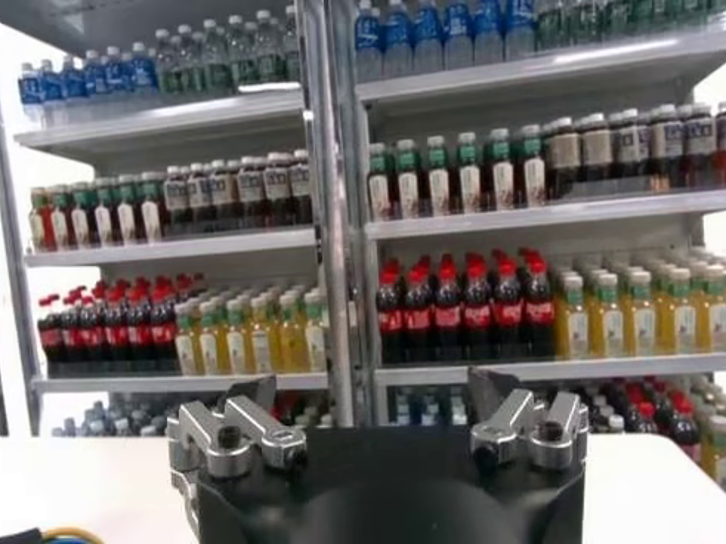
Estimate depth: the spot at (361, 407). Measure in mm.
About 1131 millimetres.
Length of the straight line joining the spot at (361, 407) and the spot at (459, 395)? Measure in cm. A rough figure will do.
About 33 centimetres.
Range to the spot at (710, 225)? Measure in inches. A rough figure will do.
About 54 inches.
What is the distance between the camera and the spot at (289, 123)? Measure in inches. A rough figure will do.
About 55 inches.
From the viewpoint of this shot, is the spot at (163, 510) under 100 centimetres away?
Yes.
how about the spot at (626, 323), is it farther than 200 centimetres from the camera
No.
